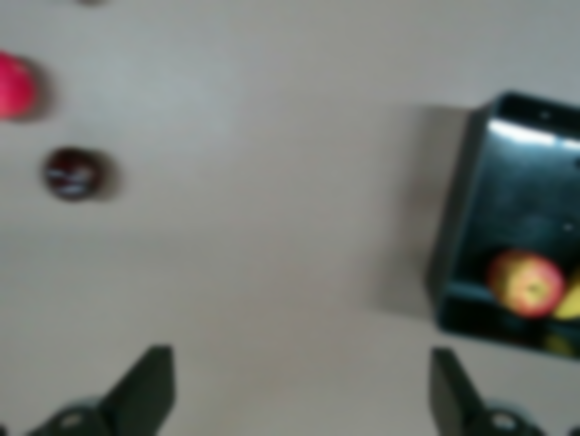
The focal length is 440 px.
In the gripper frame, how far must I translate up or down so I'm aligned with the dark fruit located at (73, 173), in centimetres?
7.0 centimeters up

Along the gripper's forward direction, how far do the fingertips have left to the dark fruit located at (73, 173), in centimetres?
roughly 30.3 centimeters

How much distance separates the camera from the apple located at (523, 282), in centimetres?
roughly 45.5 centimeters

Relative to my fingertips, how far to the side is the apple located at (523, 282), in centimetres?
21.4 centimeters to the right

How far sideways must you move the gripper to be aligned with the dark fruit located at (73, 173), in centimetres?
26.3 centimeters to the left

